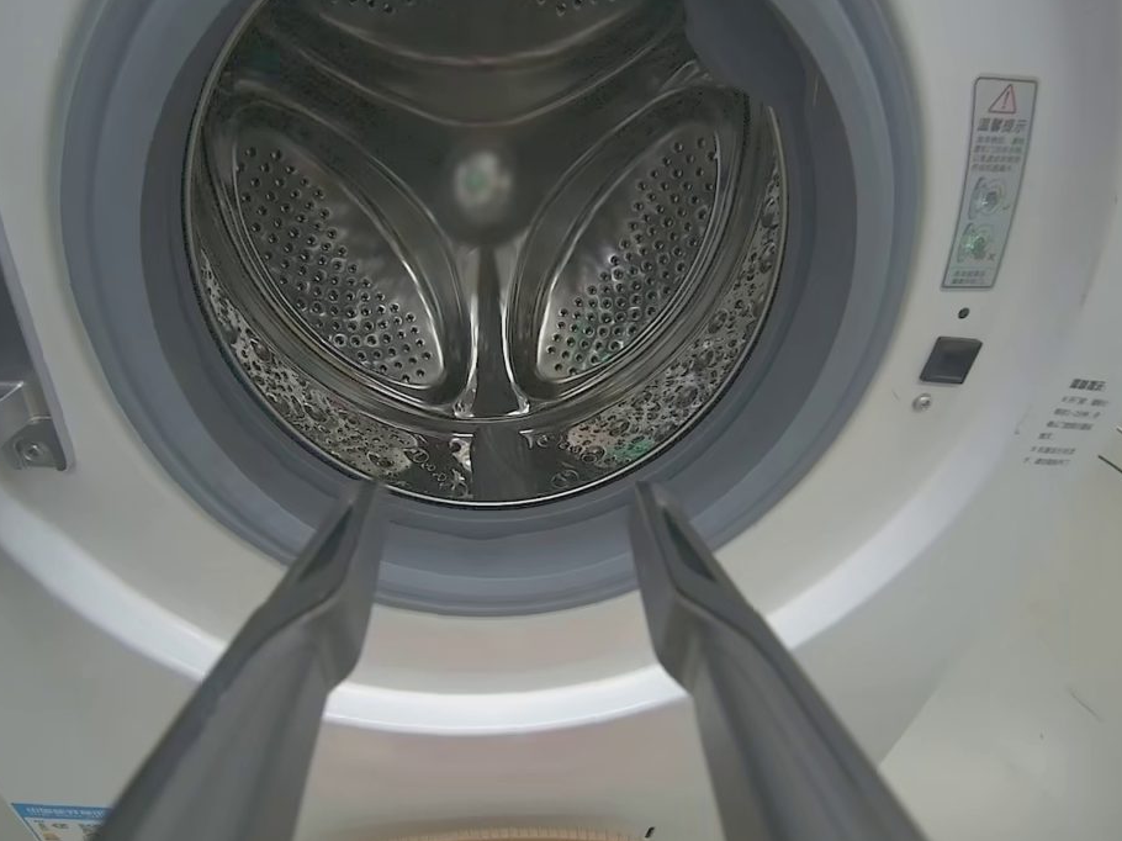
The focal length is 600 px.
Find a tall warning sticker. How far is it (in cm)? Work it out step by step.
Position in the image: (1001, 95)
Edges: (974, 288), (1008, 77)
Span in the image = sqrt((1008 - 974)^2 + (288 - 77)^2) = 214 px
Actual span: about 7.9 cm
Depth = focal length * actual span / span in the image = 600 * 7.9 / 214 = 22.1 cm
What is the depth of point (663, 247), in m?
0.583
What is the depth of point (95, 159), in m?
0.200
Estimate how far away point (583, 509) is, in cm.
31.2
